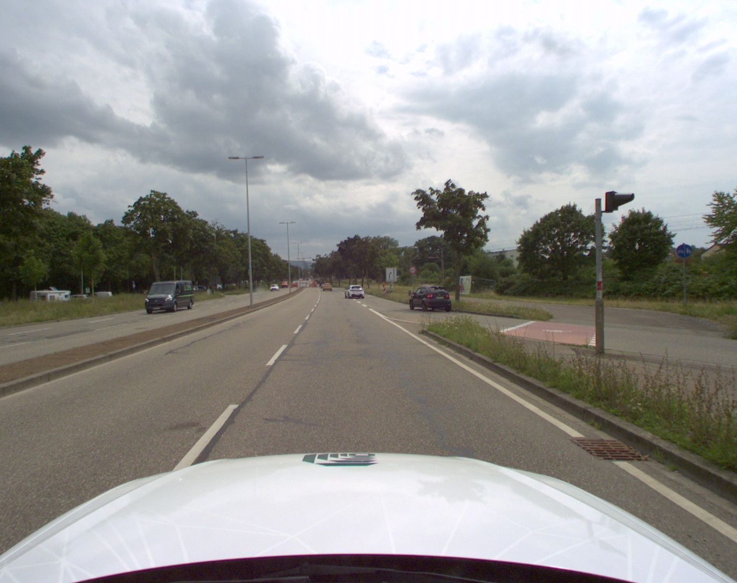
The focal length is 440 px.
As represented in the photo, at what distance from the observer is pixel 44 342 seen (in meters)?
13.2

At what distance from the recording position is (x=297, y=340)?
12.3 meters

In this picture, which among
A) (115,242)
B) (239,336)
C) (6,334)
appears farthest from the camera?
(115,242)

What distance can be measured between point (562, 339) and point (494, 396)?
7.58 meters

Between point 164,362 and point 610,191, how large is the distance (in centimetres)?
996

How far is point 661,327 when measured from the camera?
55.3ft

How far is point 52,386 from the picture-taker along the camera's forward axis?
21.8 ft

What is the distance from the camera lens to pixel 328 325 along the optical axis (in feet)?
55.0

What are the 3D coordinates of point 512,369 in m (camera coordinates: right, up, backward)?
(2.31, -1.25, -7.49)

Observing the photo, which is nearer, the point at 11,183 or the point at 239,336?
the point at 239,336

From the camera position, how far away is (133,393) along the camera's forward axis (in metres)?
6.20

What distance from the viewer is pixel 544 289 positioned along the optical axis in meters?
59.5

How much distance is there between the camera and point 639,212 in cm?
5406

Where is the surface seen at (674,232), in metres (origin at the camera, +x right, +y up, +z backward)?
(33.68, 6.51, -52.32)

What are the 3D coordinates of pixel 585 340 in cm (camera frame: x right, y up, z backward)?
(591, -132, -1282)

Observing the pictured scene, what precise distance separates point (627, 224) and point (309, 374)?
188 ft

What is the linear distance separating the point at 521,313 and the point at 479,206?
31.8 feet

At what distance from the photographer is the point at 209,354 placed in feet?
32.1

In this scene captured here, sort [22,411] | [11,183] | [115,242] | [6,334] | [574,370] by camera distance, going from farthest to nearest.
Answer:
[115,242], [11,183], [6,334], [574,370], [22,411]

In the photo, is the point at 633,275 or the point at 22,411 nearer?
the point at 22,411

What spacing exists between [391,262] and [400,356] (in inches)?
1765

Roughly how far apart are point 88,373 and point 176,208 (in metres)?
42.7
